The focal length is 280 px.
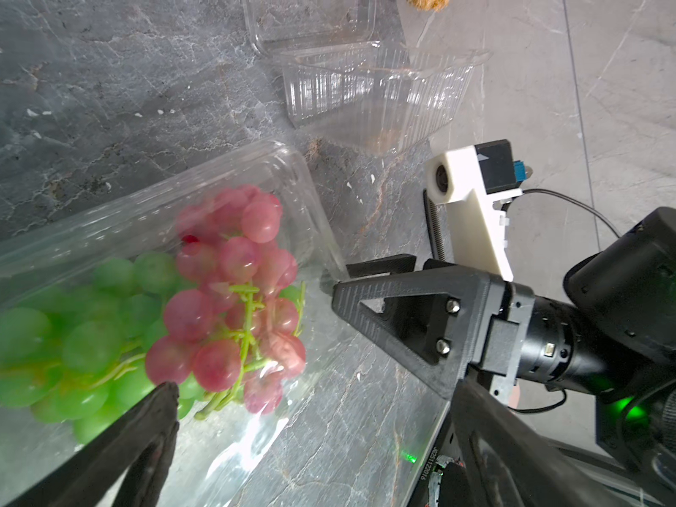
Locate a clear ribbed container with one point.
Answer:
(101, 223)

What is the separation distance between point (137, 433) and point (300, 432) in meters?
0.19

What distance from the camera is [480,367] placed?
151mm

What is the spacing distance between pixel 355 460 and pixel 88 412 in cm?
24.3

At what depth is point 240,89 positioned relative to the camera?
0.21 m

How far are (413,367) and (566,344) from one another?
9.1 centimetres

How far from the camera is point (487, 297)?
0.15 metres

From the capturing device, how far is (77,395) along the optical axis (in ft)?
0.34

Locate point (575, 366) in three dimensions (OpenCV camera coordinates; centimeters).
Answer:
(13.3, 6.0, 17.3)

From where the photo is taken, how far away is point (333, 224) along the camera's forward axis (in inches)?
10.99

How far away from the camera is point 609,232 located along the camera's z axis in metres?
0.44

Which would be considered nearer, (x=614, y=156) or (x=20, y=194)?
(x=20, y=194)

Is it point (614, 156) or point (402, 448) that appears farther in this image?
point (614, 156)

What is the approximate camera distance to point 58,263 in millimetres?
129

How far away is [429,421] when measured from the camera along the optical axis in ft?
1.29

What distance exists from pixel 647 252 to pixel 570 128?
356 mm

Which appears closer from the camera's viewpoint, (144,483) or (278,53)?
(144,483)

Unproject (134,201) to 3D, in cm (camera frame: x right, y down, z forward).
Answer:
(-11.8, -2.8, 15.5)
